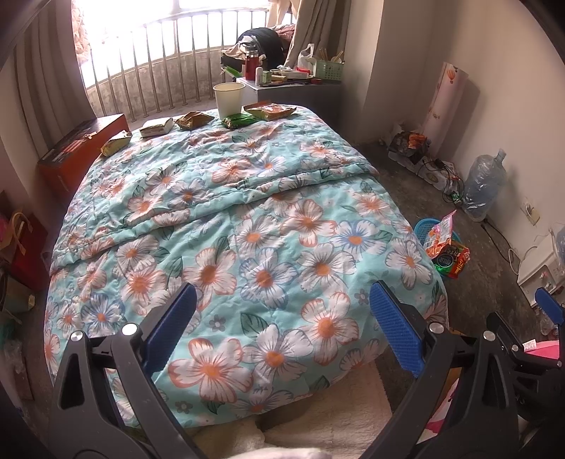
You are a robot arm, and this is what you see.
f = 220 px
### Find the depth of the spot at pixel (251, 400). Report lengths in cm. Digits only.
15.7

### What distance separates the spot at pixel (226, 314) from the camera, in cm? Digits only.
20.6

### From this vantage point, how far off is the spot at pixel (145, 290), in cm? Digits only.
20.9

### How distant is the spot at pixel (138, 182) from the spot at pixel (143, 91), in cm? Digits only.
222.4

### Is the spot at pixel (286, 301) more in the foreground than the spot at pixel (138, 182)? Return a boolean.
true

### I want to know how far the spot at pixel (143, 91) is from the camera. Report lengths in cm. Digits only.
159.8

### what depth is the spot at pixel (470, 206) at
Report lengths in cm. Digits only.
101.9

